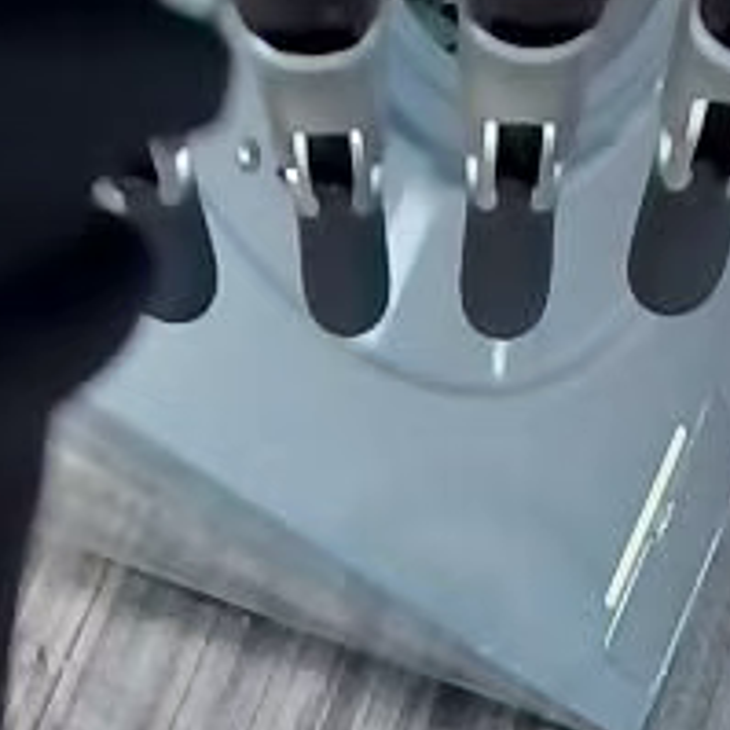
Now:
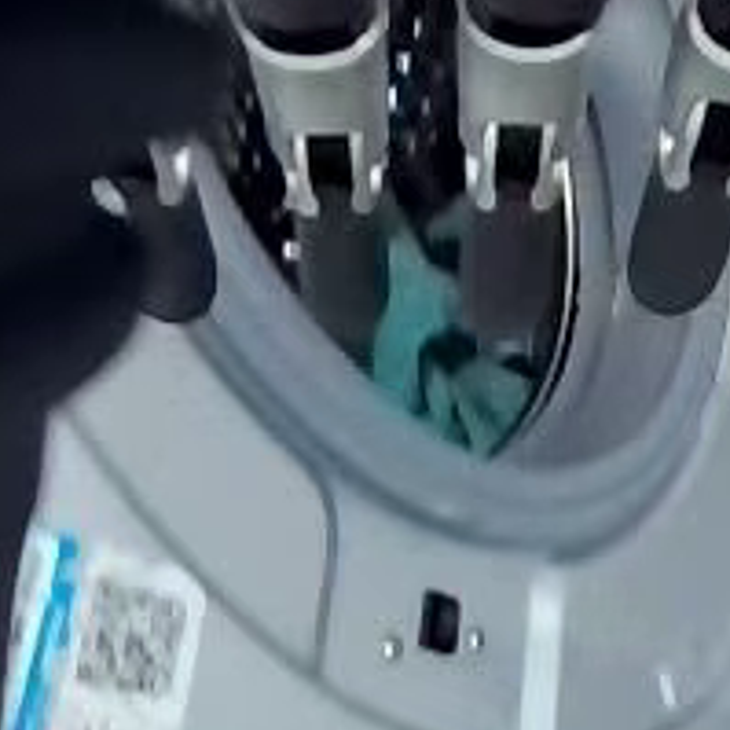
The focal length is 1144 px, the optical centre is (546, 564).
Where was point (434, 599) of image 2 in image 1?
hidden
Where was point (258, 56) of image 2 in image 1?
on the gripper
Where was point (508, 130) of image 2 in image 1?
on the gripper
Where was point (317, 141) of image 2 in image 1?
on the gripper
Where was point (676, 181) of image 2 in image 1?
on the gripper
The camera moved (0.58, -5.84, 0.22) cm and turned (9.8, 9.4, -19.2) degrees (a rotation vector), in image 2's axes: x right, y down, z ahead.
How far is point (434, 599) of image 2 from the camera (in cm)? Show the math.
Match in image 1: hidden, so can't triangulate
Depth by eye ≈ 41.8 cm
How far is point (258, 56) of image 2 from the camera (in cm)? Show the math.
Match in image 1: it moves with the camera, so can't triangulate
Depth by eye ≈ 12.4 cm
